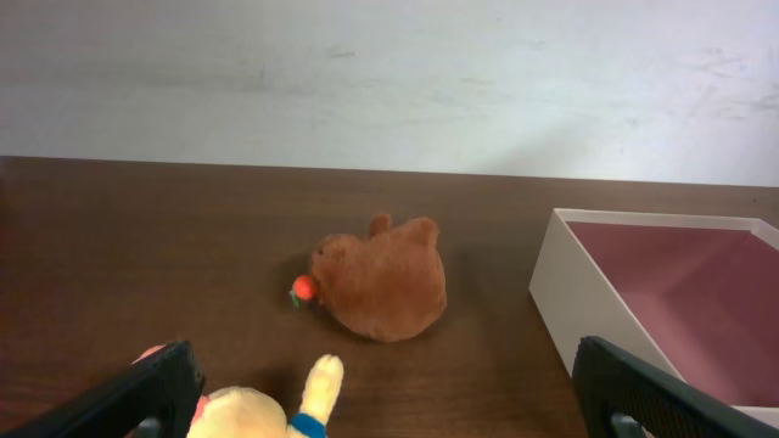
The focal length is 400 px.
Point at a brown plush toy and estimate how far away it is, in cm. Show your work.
Location: (377, 280)
Endpoints: (326, 237), (445, 306)
Size in the image = √((445 − 326)² + (306 − 237)²) = 138 px
True size ≈ 11.1 cm
Depth = focal length × true size ÷ size in the image = 400 × 11.1 ÷ 138 = 32.2 cm
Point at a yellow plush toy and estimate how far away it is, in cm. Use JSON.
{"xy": [241, 414], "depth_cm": 19.8}
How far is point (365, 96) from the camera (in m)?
0.57
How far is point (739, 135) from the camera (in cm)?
62.7
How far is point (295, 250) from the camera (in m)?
0.43
